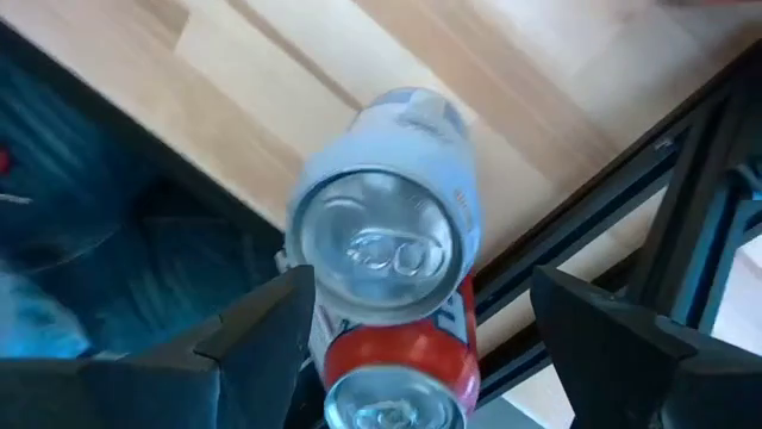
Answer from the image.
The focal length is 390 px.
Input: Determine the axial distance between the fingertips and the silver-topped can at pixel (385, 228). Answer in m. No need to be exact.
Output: 0.01 m
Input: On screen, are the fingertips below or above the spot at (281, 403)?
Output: above
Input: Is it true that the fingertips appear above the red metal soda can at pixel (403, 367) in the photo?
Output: yes
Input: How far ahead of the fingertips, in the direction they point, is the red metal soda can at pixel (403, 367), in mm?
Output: 17 mm
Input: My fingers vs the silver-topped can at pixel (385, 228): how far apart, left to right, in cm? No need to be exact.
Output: 1 cm to the left
